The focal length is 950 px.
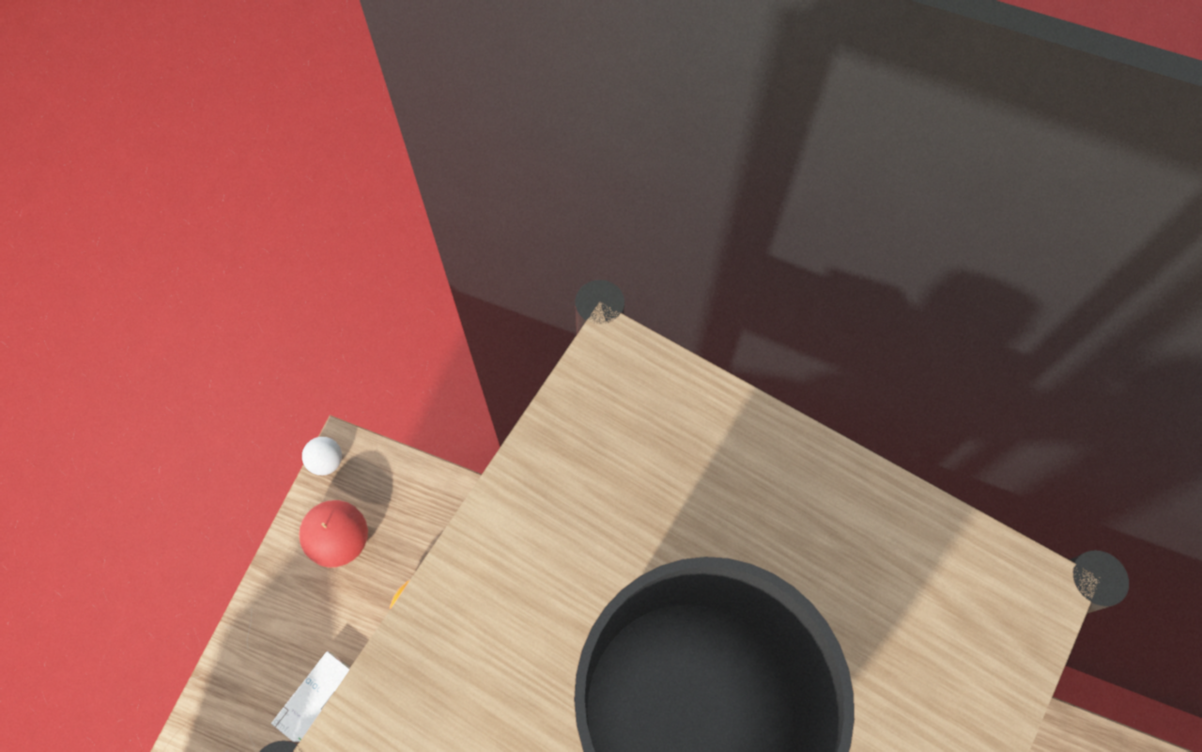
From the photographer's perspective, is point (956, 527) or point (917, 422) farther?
point (917, 422)

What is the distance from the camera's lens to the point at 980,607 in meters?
0.355

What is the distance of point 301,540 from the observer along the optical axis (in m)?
0.939

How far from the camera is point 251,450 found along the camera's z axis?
6.498ft

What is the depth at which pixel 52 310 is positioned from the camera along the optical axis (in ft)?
6.890

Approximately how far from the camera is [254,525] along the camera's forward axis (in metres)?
1.921

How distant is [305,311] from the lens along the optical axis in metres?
2.101

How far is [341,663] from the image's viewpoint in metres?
0.917

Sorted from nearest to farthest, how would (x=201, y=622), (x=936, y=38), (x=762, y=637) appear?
(x=762, y=637)
(x=936, y=38)
(x=201, y=622)

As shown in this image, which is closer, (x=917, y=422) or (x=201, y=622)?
(x=917, y=422)

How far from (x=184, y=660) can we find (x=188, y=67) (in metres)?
1.425

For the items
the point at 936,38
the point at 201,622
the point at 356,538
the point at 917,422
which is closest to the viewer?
the point at 936,38

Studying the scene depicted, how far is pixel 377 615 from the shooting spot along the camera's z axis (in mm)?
960

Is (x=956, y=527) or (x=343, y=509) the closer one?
(x=956, y=527)

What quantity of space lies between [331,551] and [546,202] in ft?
1.362

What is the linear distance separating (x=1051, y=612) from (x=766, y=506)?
0.111 meters

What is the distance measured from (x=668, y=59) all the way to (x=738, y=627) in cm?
51.2

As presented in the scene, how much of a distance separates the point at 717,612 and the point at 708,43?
0.485 m

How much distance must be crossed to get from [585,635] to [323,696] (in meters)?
0.646

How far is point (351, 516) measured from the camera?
945 millimetres

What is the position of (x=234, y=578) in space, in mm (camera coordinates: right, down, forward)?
(-725, 400, 1882)

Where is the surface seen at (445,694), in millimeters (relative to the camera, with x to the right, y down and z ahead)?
(-56, 114, 343)

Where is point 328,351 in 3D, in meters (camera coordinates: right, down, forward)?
(-0.592, -0.054, 2.065)
